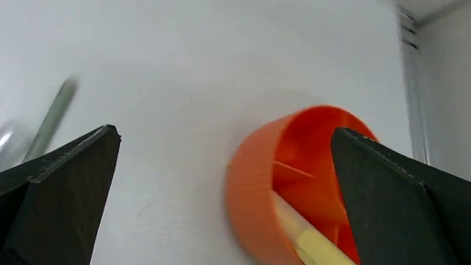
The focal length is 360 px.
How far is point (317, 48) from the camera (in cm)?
49.5
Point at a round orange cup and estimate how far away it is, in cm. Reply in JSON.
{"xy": [301, 154], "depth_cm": 36.0}
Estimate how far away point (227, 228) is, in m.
0.347
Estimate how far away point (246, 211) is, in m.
0.317
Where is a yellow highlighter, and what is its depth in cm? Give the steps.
Position in the image: (330, 264)
Edges: (299, 255), (319, 232)
Apparent size = √((319 - 299)² + (255 - 232)²) = 30 px
Physical size ≈ 2.3 cm
Distance from the camera = focal length · physical size / apparent size = 360 · 2.3 / 30 = 27.6 cm
